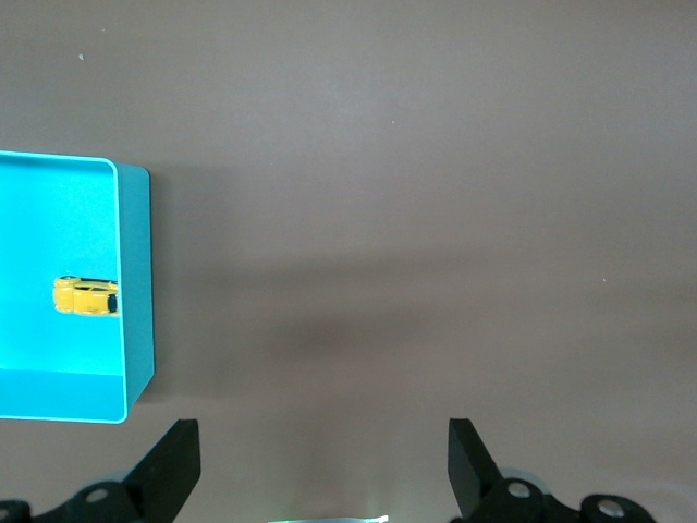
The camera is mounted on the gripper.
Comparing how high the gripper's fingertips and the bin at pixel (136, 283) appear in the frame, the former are lower.
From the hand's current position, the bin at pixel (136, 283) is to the left.
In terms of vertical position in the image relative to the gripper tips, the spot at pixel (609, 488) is further down.
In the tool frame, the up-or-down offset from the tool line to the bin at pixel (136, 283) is 0.9 cm up.
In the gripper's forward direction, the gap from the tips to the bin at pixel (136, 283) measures 36.0 cm.
